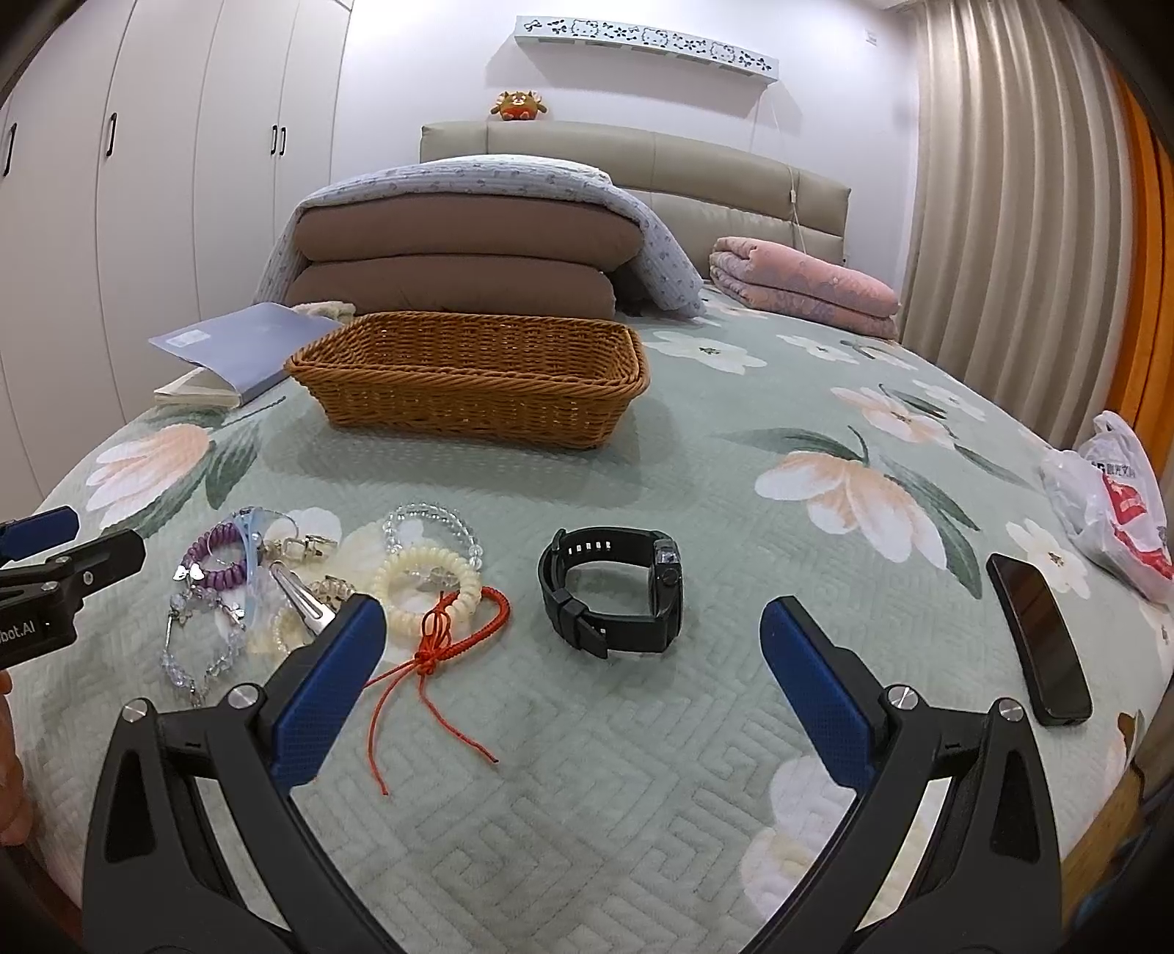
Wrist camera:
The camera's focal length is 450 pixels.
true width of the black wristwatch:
6 centimeters
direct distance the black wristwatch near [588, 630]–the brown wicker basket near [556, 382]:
17 centimeters
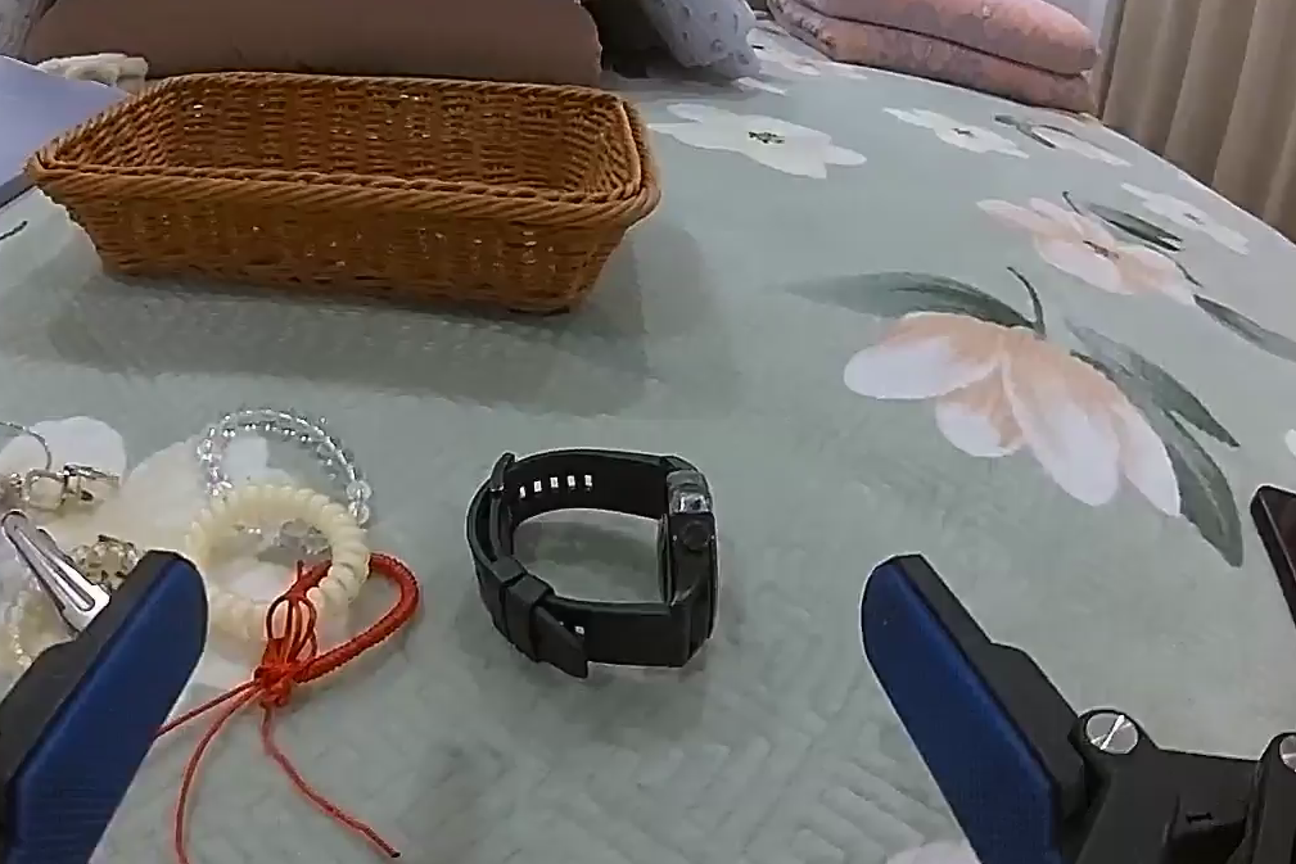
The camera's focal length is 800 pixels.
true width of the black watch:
6 centimeters
